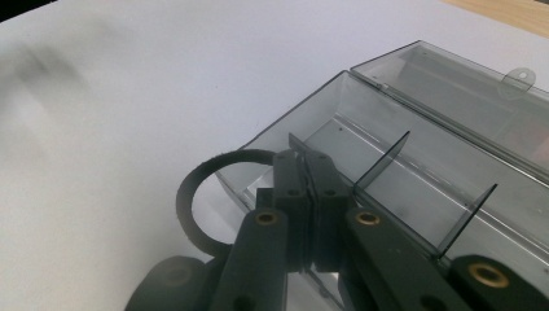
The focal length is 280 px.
Give the depth of the surface at column 49, row 86 relative to the camera. Use millimetres.

About 302 millimetres.

is the surface at column 471, row 123 behind the surface at column 267, row 230 depth-wise

Yes.

What is the distance between the camera and the surface at column 407, row 75 (millimetres)?

About 250 millimetres.

Find the distance between the surface at column 487, row 178 and the camera. Use millimetres.

About 168 millimetres.

How far back from the lens is the surface at column 112, row 44 (millimetres)?

About 334 millimetres.

The surface at column 528, row 31: less than 130 millimetres from camera?

No.

what is distance between the surface at column 471, row 123 and the surface at column 267, row 230
Use millimetres.

About 219 millimetres.

how far is it the surface at column 49, row 86 to the surface at column 487, row 178
Use millimetres.

About 405 millimetres.

